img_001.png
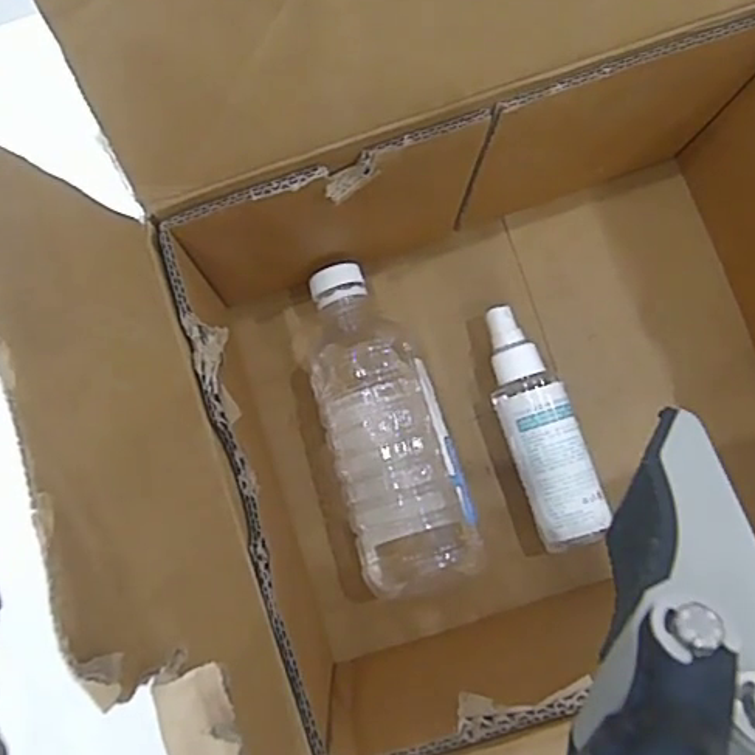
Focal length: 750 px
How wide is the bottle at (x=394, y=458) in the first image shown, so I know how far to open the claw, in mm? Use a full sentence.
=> The bottle at (x=394, y=458) in the first image shown is approximately 66 millimeters in width.
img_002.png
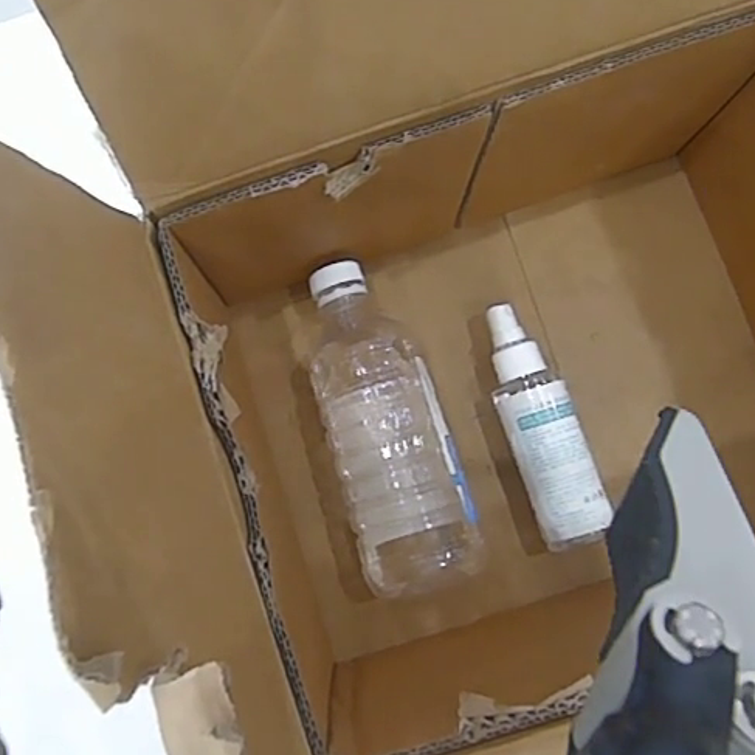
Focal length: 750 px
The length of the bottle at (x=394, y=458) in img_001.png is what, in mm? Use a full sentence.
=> In the real world, the longest dimension of the bottle at (x=394, y=458) in img_001.png is about 186 millimeters.
